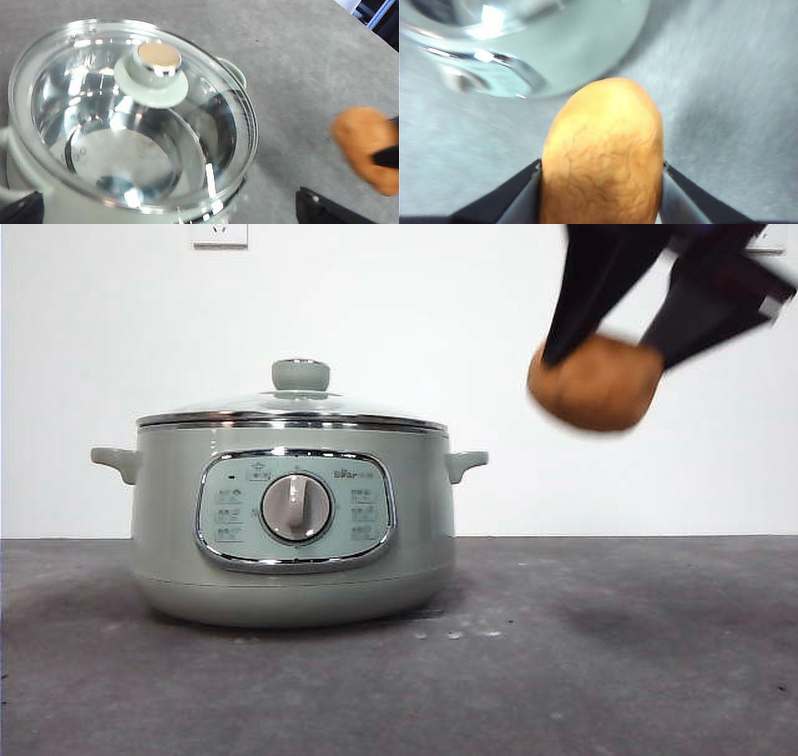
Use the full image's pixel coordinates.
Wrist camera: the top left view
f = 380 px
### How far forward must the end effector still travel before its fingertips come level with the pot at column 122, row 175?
Around 11.2 inches to go.

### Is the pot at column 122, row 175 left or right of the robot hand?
Should be left.

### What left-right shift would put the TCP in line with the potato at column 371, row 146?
Looks like 6.2 inches to the right.

